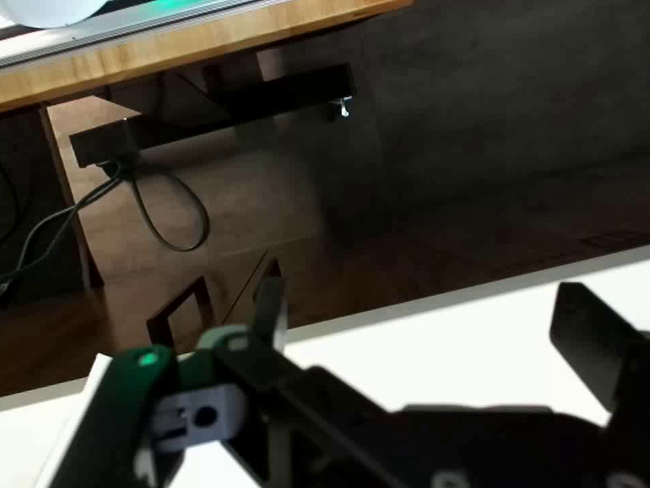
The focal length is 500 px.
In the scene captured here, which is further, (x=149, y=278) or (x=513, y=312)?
(x=149, y=278)

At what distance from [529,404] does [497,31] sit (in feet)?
3.324

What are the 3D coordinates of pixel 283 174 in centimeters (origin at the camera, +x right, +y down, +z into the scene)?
(-9.9, -16.6, 118.7)

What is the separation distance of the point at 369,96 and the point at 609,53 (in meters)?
0.568

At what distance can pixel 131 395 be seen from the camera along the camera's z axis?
0.096 m

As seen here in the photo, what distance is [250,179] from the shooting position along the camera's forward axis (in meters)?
1.186

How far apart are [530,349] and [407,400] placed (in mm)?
102

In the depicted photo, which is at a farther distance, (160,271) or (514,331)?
(160,271)

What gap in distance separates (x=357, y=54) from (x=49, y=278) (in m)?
0.893

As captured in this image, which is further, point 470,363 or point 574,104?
point 574,104

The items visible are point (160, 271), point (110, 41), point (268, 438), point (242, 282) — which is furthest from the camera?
point (160, 271)

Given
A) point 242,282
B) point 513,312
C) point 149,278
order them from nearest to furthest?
1. point 513,312
2. point 242,282
3. point 149,278

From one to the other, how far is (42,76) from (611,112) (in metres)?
1.195

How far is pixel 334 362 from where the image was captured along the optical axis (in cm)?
38.0

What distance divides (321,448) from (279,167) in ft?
3.698

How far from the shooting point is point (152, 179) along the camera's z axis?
1.177 metres

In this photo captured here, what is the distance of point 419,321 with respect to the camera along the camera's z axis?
1.234 ft

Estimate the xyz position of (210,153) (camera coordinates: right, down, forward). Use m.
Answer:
(-0.270, -0.213, 1.174)

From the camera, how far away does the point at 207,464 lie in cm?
39.0

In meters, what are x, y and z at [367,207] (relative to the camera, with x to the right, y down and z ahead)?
(0.103, -0.088, 1.202)

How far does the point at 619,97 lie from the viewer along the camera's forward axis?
117.4cm

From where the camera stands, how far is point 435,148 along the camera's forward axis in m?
1.185

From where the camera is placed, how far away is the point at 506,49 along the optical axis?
3.798 ft
